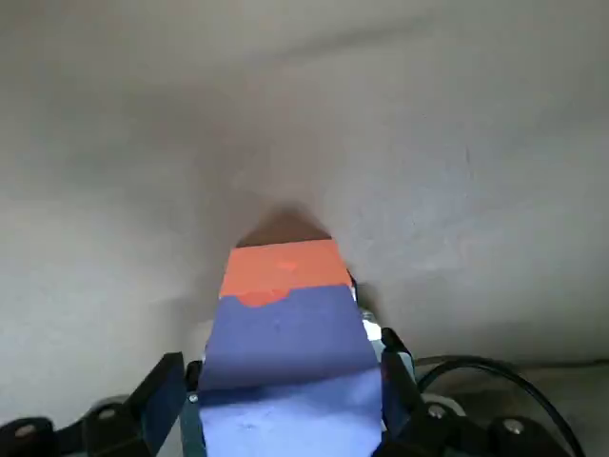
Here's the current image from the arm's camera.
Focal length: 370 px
Question: Is the purple block at (x=286, y=352) or the orange block at (x=284, y=267) the nearer one?
Answer: purple block

Question: Guess how far the surface at (x=337, y=345) is from the lens. Measure in cm.
Answer: 13.1

Question: The surface at (x=554, y=325) is how far from the camera? Measure in cm.
Answer: 25.7

Question: Estimate how far the surface at (x=452, y=272) lies from the orange block at (x=284, y=267) in the physical scene. Measure in cm.
Answer: 11.7

Question: Give the 3D distance separating the purple block at (x=286, y=352) and the surface at (x=358, y=97). Measure in cm.
Answer: 14.1

Question: Between the surface at (x=66, y=361) and the surface at (x=46, y=106), what's closest to the camera?
Answer: surface at (x=46, y=106)

